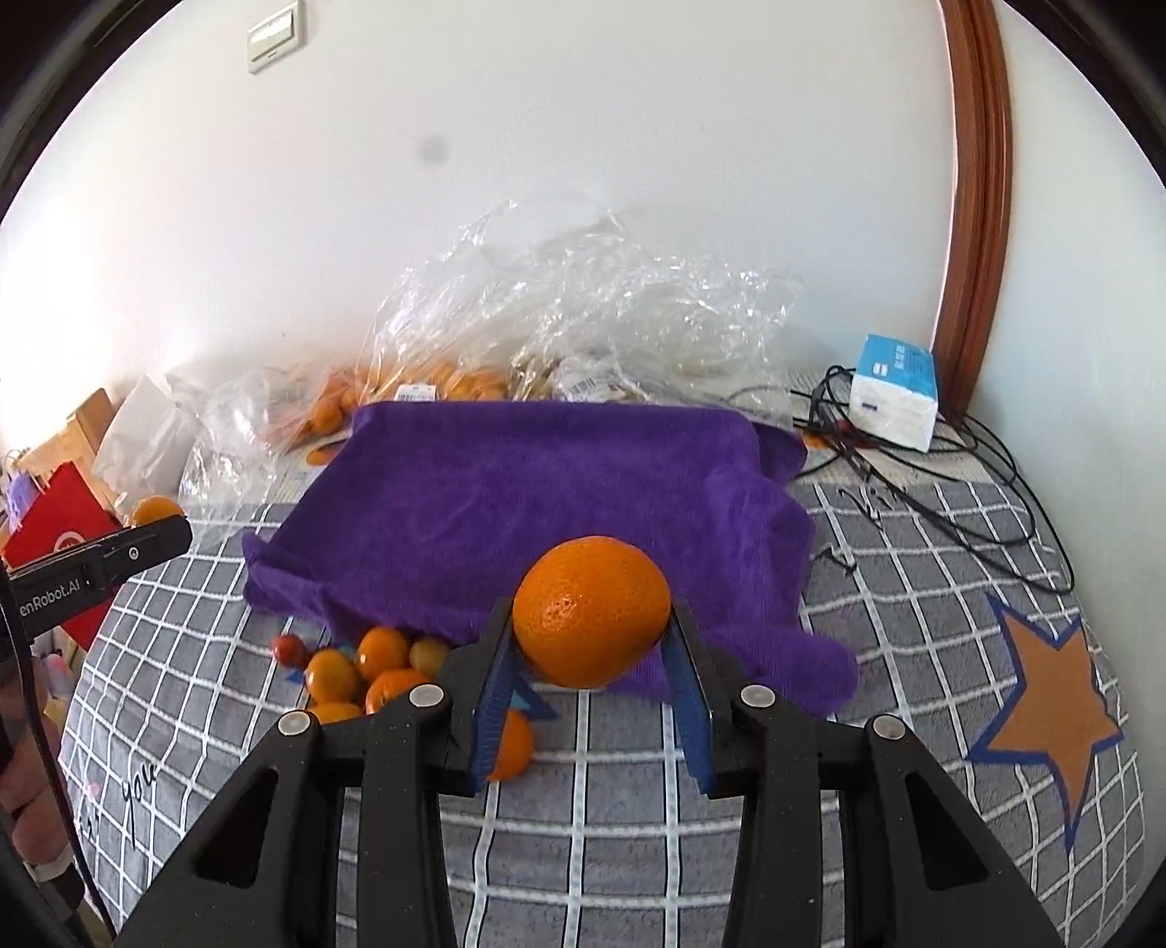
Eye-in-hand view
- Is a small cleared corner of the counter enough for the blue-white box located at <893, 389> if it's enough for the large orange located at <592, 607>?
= no
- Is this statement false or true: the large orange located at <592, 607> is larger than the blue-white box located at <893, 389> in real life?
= false
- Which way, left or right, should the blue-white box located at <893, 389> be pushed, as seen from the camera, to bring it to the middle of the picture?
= left
